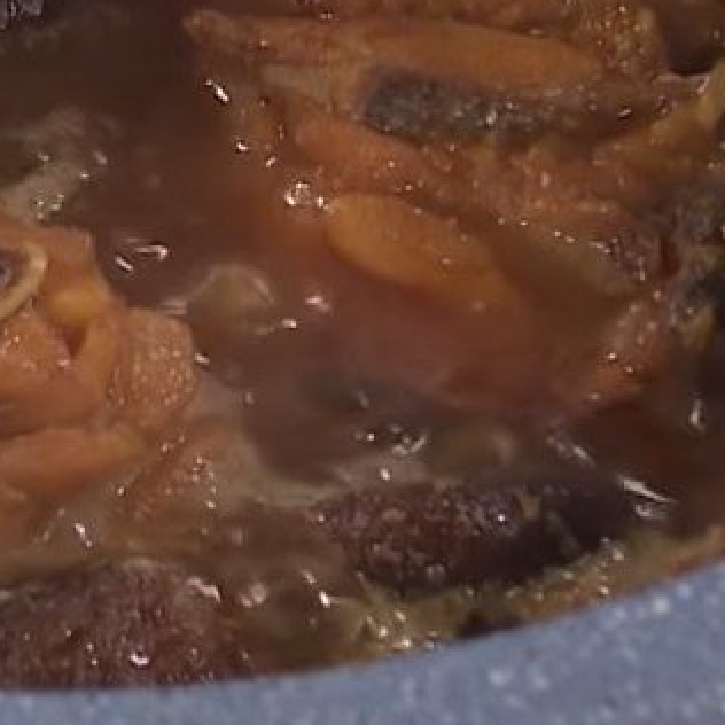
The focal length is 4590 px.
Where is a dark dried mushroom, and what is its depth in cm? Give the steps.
Pixel: (471, 531)
Endpoints: (333, 540), (634, 519)
Span in the image = sqrt((634 - 333)^2 + (540 - 519)^2) = 302 px
Real span ≈ 3.6 cm
Depth = focal length * real span / span in the image = 4590 * 3.6 / 302 = 54.7 cm
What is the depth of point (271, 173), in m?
0.596
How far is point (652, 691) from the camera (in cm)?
42.8
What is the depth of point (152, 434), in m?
0.554
